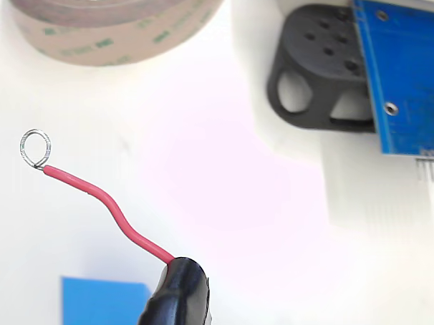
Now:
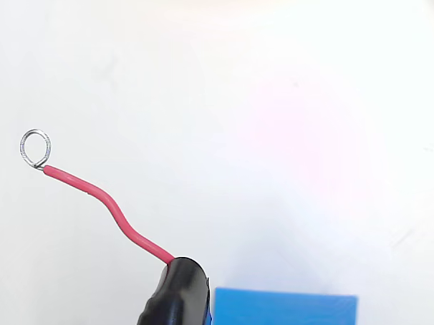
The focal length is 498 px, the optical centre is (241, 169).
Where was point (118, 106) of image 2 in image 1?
[5, 170]
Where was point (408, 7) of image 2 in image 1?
[204, 84]
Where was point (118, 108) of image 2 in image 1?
[5, 172]
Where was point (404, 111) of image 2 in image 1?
[191, 164]
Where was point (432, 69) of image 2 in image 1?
[217, 130]
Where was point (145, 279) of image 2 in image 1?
[22, 280]
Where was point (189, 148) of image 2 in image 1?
[46, 197]
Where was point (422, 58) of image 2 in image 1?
[209, 122]
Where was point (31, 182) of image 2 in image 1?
out of view
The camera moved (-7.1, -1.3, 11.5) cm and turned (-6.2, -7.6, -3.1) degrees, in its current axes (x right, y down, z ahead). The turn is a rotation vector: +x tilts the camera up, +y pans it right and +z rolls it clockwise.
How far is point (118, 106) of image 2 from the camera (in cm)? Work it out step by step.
Match in image 1: (5, 170)
Lens distortion: too large to triangulate
Depth by eye ≈ 23.7 cm
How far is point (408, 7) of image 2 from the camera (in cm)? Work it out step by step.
Match in image 1: (204, 84)
Lens distortion: too large to triangulate
Depth by eye ≈ 25.7 cm
